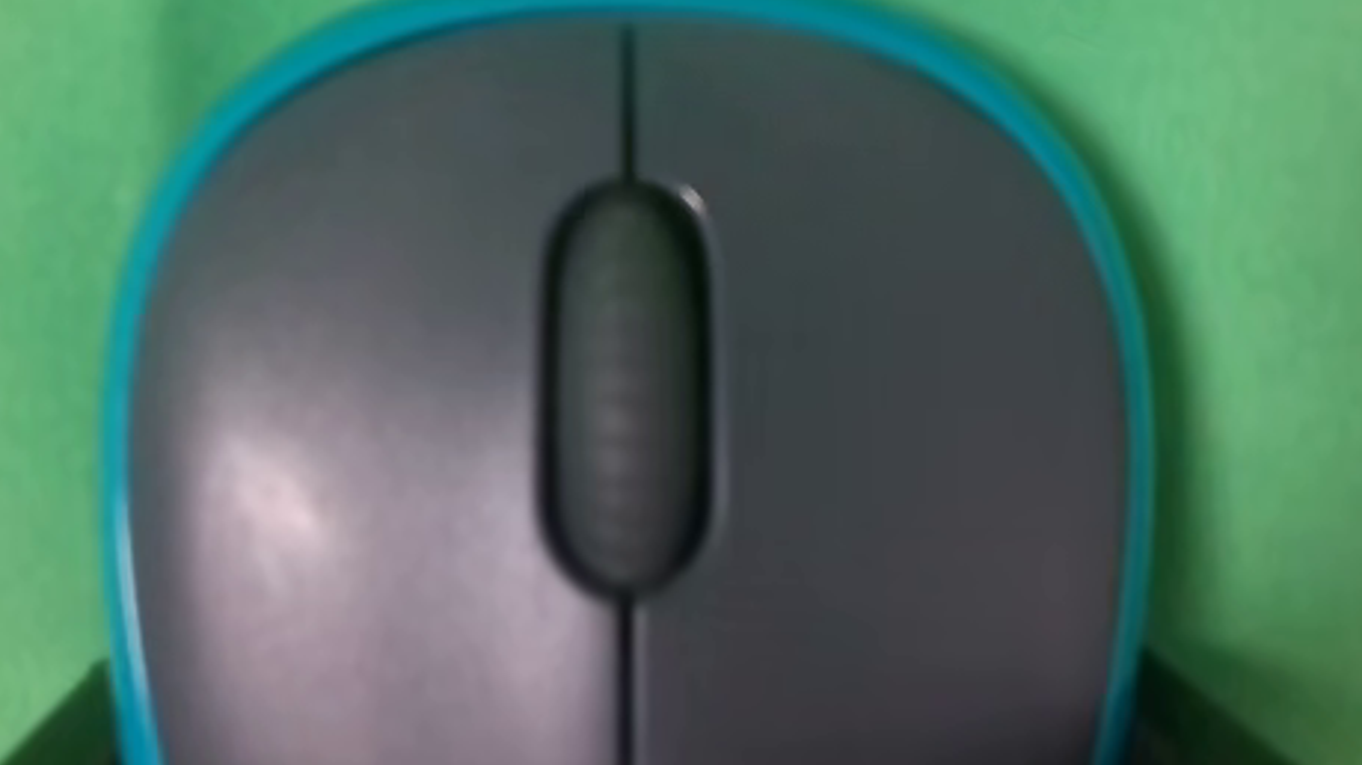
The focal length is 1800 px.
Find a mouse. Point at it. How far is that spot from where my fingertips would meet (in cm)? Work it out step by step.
Where the fingertips would meet: pixel (580, 718), depth ≈ 12.0 cm
Mouse: pixel (627, 505), depth ≈ 9.8 cm
Ahead = object depth − fingertip depth = 9.8 − 12.0 = -2.2 cm
Right of the fingertips ≈ 0.2 cm
Down from the fingertips ≈ -1.7 cm
Straight-line distance = √(ahead² + right² + down²) = √((-2.2)² + 0.2² + (-1.7)²) = 2.8 cm
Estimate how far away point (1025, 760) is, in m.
0.101
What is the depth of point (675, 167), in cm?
10.2
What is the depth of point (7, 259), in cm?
12.5
